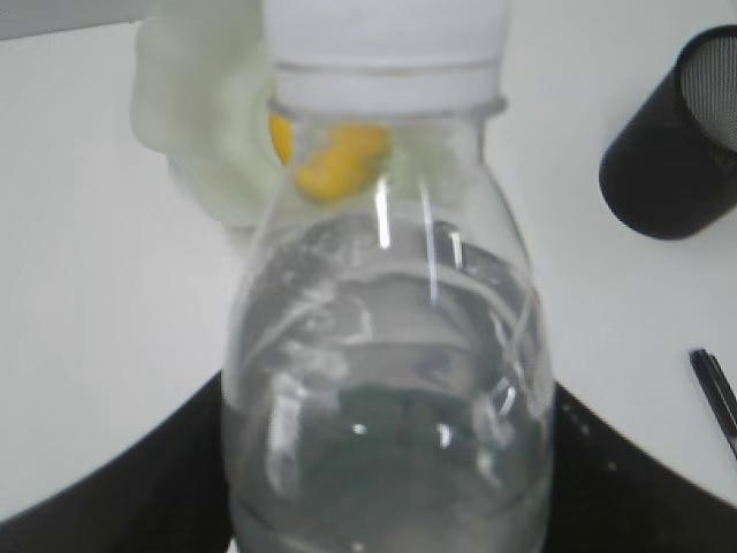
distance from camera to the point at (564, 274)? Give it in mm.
356
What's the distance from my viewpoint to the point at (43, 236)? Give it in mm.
358
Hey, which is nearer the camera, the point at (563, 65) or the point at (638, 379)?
point at (638, 379)
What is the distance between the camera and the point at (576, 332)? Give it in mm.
343
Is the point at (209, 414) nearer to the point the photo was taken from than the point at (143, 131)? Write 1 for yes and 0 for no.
1
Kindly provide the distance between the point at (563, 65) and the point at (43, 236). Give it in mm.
370
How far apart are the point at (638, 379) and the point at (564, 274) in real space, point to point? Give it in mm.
73
